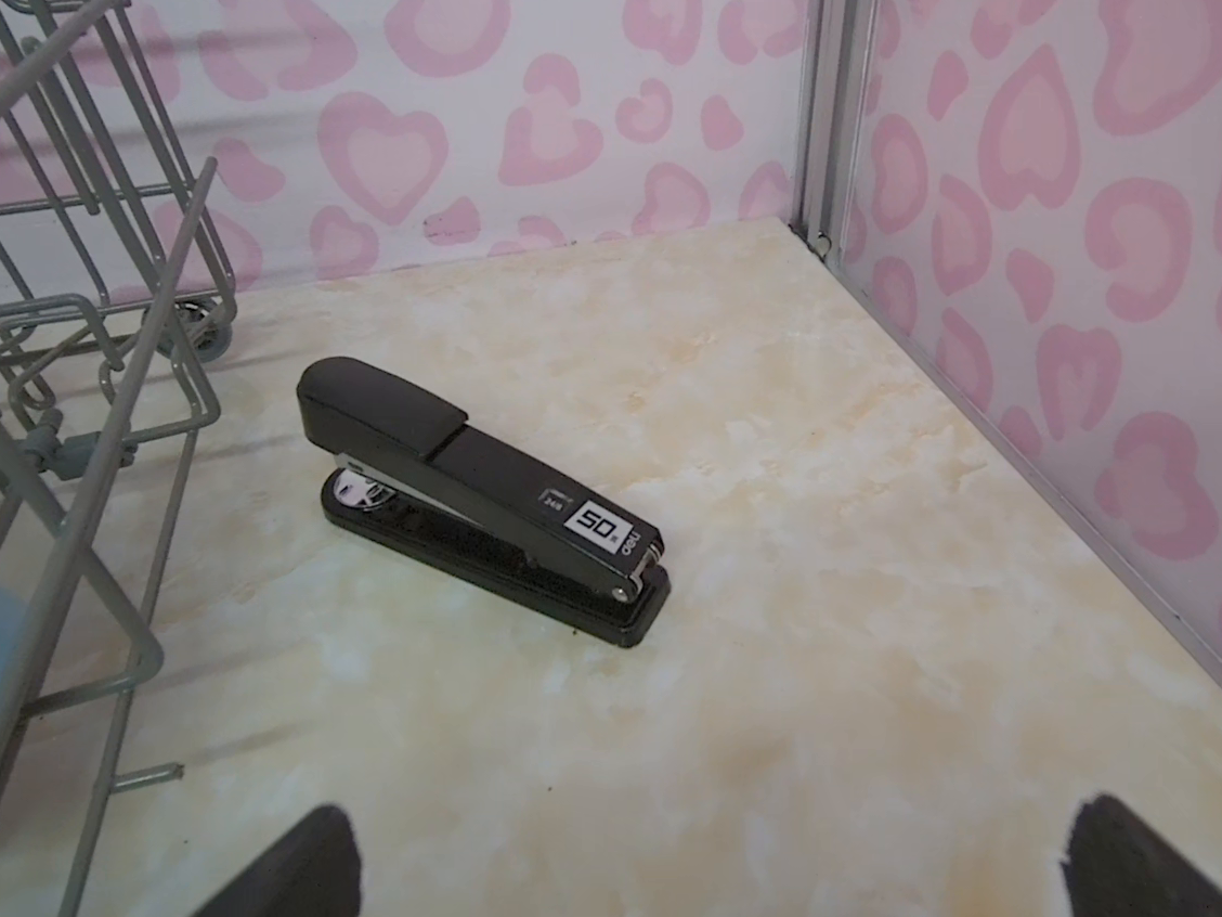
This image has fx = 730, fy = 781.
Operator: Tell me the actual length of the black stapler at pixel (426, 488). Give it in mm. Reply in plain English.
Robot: It's 147 mm long.
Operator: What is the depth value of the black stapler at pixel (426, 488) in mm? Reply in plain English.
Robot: That's 261 mm.
